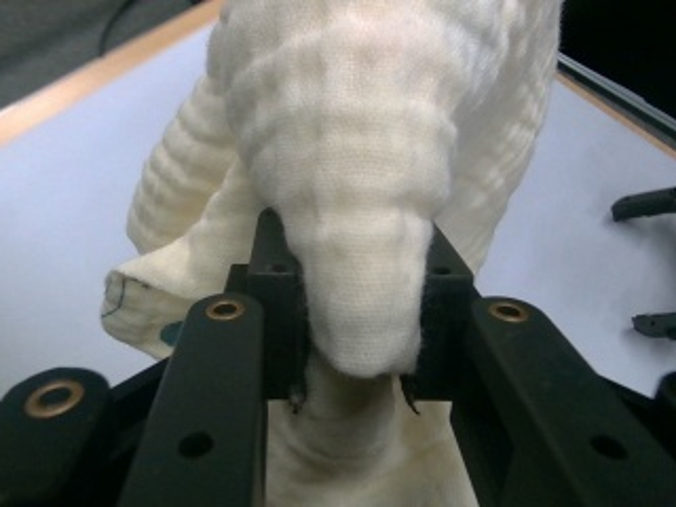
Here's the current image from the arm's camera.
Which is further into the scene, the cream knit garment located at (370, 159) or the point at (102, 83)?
the point at (102, 83)
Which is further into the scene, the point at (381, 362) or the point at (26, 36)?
the point at (26, 36)
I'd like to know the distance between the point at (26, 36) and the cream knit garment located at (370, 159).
around 148.4 cm
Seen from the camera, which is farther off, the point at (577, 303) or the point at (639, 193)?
the point at (639, 193)
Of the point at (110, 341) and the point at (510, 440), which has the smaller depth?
the point at (510, 440)
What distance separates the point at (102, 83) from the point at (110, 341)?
around 21.1 cm
